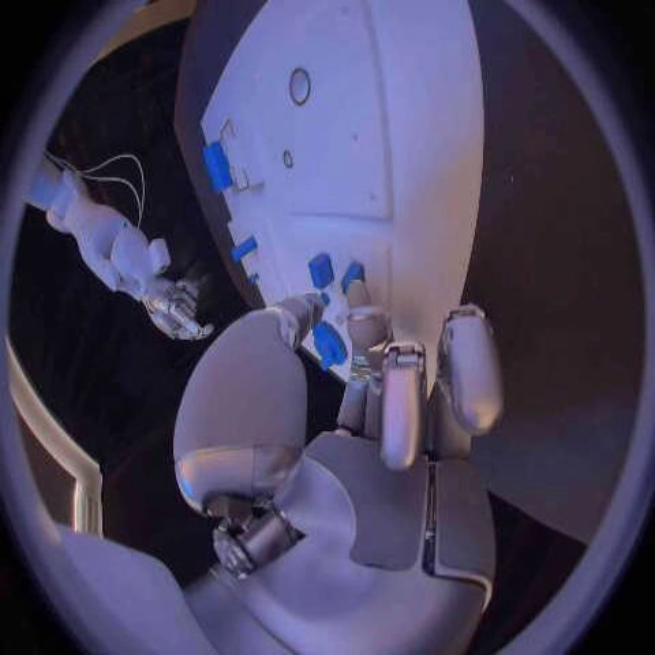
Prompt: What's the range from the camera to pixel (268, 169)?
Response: approximately 0.158 m

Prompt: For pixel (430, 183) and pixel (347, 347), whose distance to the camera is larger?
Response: pixel (347, 347)

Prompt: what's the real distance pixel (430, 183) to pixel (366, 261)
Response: approximately 0.063 m

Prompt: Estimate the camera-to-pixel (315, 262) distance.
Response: approximately 0.151 m

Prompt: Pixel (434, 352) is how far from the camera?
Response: approximately 0.135 m

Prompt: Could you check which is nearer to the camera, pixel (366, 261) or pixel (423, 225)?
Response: pixel (423, 225)

